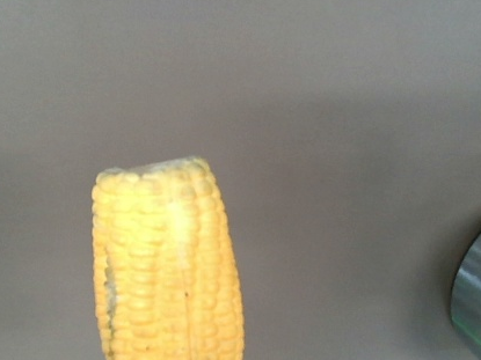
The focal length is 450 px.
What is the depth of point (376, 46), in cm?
37.2
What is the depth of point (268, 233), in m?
0.434
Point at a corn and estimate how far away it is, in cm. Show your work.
Position in the image: (168, 301)
Edges: (102, 343), (242, 328)
Size in the image = √((242 - 102)² + (343 - 328)²) = 141 px
True size ≈ 4.1 cm
Depth = focal length · true size / size in the image = 450 · 4.1 / 141 = 13.1 cm
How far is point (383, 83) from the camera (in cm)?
38.5
